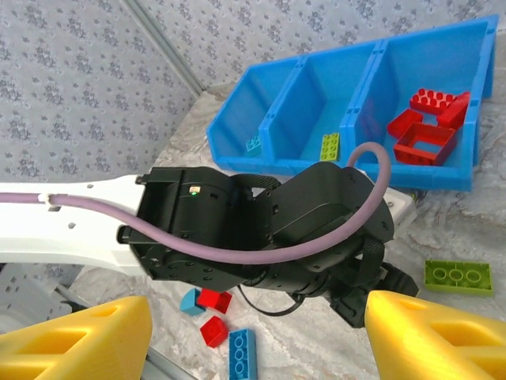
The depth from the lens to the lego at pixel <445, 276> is 0.349m.
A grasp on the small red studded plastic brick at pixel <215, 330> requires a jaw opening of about 0.037m.
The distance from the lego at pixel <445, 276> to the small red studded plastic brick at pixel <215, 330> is 0.318m.
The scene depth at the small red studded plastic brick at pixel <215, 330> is 0.459m.
